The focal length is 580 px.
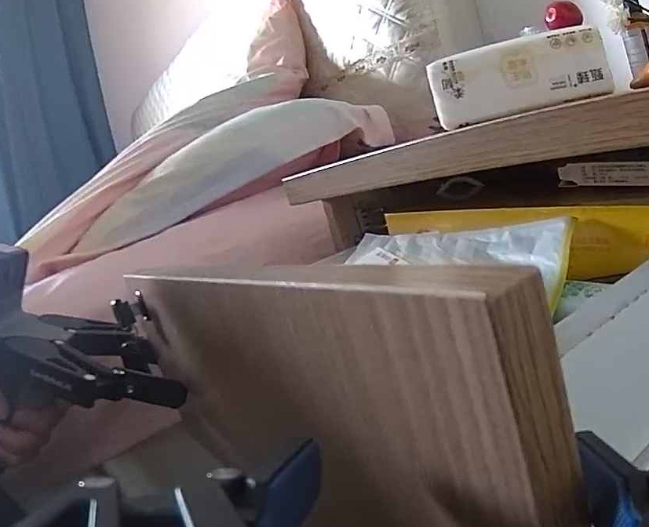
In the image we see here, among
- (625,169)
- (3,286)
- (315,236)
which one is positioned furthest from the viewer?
(315,236)

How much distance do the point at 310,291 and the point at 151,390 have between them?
26.5 cm

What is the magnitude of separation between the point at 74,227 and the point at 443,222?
1.623 feet

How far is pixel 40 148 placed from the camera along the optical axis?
299.8 cm

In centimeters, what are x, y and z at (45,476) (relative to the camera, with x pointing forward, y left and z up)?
(51.0, 28.8, -20.1)

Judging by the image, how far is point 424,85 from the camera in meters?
0.81

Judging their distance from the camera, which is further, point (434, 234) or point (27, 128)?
point (27, 128)

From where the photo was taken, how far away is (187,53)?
1.56m

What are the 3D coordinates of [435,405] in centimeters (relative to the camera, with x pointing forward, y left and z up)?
(12.0, -2.3, -3.0)

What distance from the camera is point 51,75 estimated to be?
3011 mm

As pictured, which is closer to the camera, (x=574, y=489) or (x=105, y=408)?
(x=574, y=489)

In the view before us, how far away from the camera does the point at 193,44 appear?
1.50 metres

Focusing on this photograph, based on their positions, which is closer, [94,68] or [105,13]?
[105,13]

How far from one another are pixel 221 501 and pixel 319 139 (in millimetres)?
655

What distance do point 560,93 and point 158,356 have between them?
0.36 meters

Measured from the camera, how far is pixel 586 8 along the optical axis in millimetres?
674

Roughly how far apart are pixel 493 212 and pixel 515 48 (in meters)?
0.13

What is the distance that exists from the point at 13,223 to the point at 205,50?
2.09m

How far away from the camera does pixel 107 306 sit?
1.841 feet

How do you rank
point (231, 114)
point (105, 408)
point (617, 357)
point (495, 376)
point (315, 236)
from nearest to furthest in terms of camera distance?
point (495, 376), point (617, 357), point (105, 408), point (315, 236), point (231, 114)

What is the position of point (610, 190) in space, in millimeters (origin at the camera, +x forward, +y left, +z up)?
(344, -183, 51)

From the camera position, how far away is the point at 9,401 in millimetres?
382

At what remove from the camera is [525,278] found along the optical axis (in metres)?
0.10
